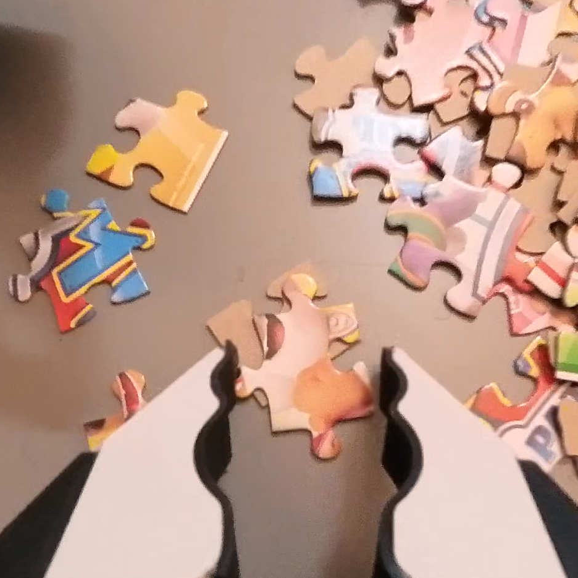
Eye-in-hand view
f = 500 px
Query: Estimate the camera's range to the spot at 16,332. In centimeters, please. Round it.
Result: About 17 centimeters.
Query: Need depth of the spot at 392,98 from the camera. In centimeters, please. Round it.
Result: About 19 centimeters.
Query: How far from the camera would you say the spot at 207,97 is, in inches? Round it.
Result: About 8 inches.
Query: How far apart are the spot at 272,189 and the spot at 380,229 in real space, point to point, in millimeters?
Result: About 40 millimeters.
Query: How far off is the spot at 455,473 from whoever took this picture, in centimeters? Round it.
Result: About 8 centimeters.
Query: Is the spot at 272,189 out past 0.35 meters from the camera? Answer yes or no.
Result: No.
